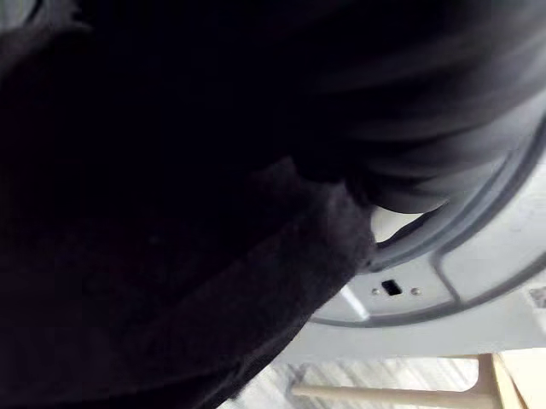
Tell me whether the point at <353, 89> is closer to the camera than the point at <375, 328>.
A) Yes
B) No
A
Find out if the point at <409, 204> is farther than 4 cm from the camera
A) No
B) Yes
B
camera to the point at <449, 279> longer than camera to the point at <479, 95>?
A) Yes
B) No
A
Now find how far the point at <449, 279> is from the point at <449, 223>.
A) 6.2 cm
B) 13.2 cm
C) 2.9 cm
A
